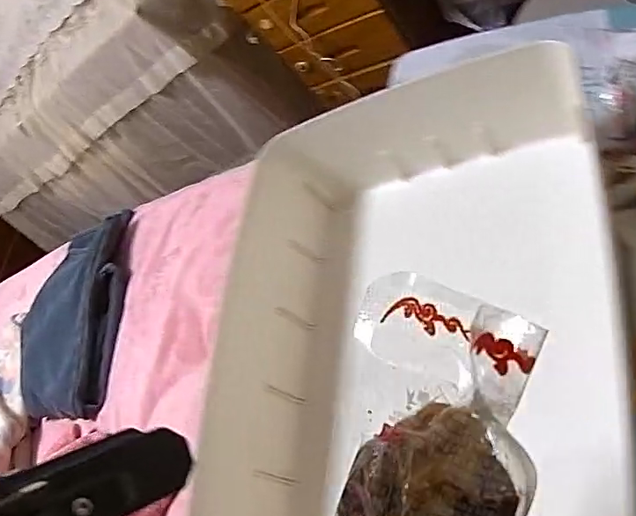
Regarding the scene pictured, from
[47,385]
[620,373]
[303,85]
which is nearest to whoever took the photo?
[620,373]

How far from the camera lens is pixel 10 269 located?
3.01 meters

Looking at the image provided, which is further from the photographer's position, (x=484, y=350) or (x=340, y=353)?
(x=340, y=353)

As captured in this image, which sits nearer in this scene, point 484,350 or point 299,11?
point 484,350

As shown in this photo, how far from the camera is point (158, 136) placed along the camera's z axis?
5.164ft

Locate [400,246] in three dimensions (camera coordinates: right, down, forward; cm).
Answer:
(6.1, -0.9, 40.1)

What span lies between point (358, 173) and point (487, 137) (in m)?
0.11

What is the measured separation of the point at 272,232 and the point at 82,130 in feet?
4.70

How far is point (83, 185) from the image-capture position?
1.80 meters

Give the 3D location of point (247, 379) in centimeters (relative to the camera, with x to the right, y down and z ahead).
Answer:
(-4.8, 7.8, 35.2)

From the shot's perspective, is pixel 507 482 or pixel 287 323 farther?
pixel 287 323

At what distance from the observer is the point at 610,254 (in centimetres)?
20.7

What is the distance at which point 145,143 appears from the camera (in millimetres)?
1601

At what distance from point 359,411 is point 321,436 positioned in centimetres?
3.5

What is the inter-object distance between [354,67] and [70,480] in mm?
1364

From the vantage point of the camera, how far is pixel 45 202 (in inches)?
77.17

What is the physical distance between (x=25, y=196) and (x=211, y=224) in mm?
1541

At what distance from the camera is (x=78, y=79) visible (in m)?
1.41

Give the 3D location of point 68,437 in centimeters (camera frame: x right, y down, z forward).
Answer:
(-40.8, 25.0, 75.8)

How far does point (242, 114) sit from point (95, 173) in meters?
0.62

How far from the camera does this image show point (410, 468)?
0.11m

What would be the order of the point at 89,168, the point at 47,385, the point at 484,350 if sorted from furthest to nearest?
1. the point at 89,168
2. the point at 47,385
3. the point at 484,350

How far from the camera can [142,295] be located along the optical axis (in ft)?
2.85
